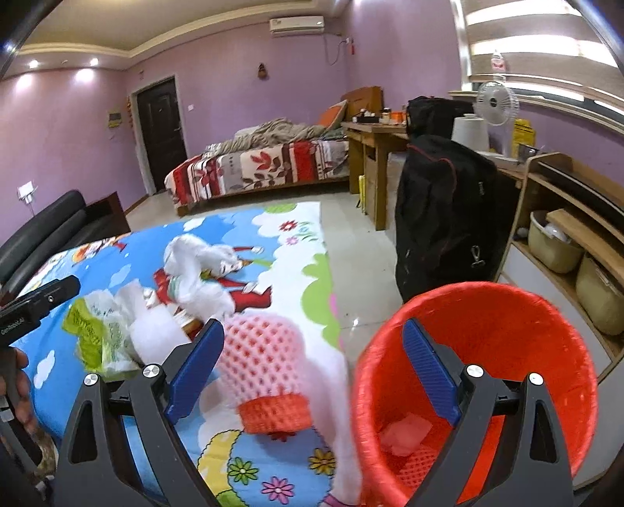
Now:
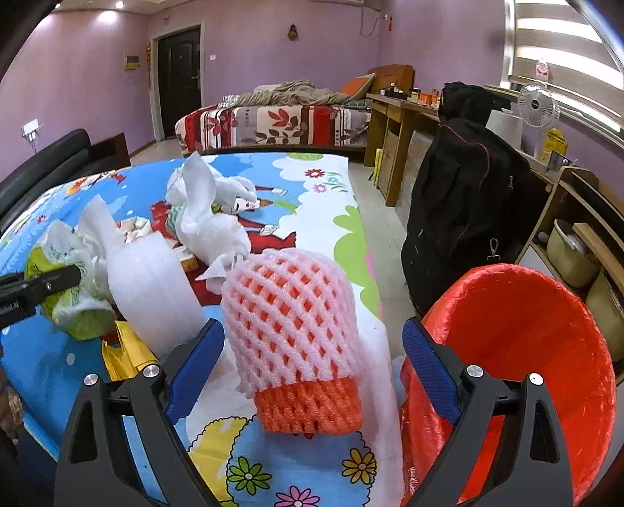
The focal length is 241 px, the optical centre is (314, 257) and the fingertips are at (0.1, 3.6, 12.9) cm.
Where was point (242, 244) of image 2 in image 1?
[227, 305]
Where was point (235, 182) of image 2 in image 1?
[217, 251]
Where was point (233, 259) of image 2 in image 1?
[222, 317]
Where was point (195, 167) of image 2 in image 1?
[180, 250]
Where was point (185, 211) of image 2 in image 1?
[180, 283]
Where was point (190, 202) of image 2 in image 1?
[183, 275]
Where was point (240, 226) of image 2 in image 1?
[223, 291]
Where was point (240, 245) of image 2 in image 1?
[226, 305]
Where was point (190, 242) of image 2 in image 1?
[187, 307]
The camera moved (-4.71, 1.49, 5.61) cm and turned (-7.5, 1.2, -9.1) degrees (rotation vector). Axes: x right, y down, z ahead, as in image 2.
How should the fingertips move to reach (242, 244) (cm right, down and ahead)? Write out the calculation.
In image 1: (227, 305)
Lens distortion: too large to triangulate
Estimated depth ≈ 20.7 cm
Right of the camera = (x - centre x) * depth / focal length = (242 - 314) * 20.7 / 241 = -6.2 cm
Down from the camera = (y - centre y) * depth / focal length = (244 - 257) * 20.7 / 241 = -1.1 cm
From the fingertips = (right, down, depth) - fingertips = (-6.2, -1.1, 20.7) - (0.1, 3.6, 12.9) = (-6.3, -4.7, 7.8) cm
Is that point where the fingertips would close? no
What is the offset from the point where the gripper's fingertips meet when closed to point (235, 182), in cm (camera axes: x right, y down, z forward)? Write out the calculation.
In image 1: (217, 251)
Lens distortion: small
Corrected for the turn = (217, 251) rotated by (7.5, -1.2, 9.1) degrees = (214, 203)
Disparity in x = 214 - 235 = -21 px
Pixels from centre = 214 - 314 = -100 px
Depth = (focal length * move right - pixels from centre * move ahead) / disparity = (241 * (-4.71) - (-100) * 5.61) / (-21) = (-1135.11 - (-561)) / (-21) = -574.11 / (-21) = 27.3 cm
Right of the camera ≈ -9.6 cm
Down from the camera ≈ -9.1 cm
From the fingertips = (right, down, depth) - fingertips = (-9.6, -9.1, 27.3) - (0.1, 3.6, 12.9) = (-9.7, -12.7, 14.4) cm
Is that point where the fingertips would close? no
